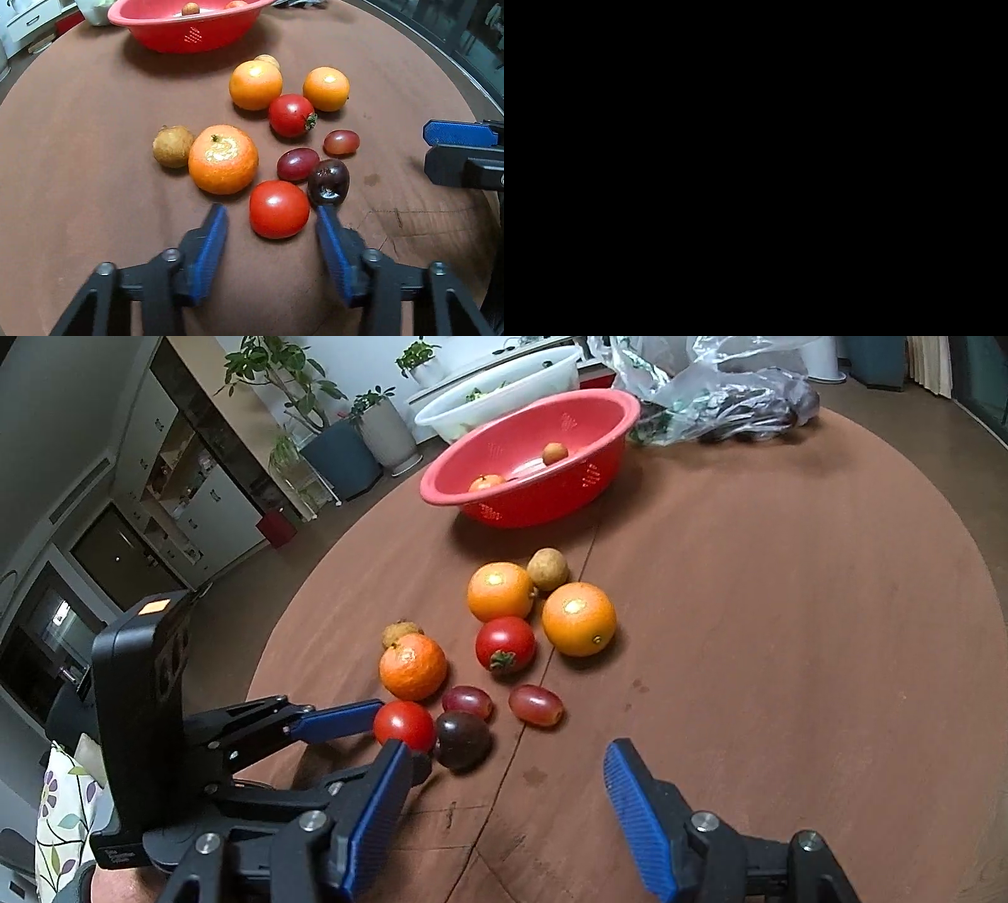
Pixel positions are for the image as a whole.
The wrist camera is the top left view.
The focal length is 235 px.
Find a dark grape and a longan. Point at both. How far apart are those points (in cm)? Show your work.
Dark grape: pixel (329, 181), depth ≈ 12.5 cm
Longan: pixel (172, 146), depth ≈ 12.8 cm
Difference in the image plane ≈ 9.1 cm
Depth difference = 12.8 - 12.5 = 0.3 cm
Straight-line distance = √(difference in the image plane² + depth difference²) = √(9.1² + 0.3²) = 9.1 cm
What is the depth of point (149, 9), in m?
0.237
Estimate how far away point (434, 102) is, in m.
0.225
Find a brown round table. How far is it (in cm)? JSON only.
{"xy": [70, 136], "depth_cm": 14.7}
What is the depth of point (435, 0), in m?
1.501
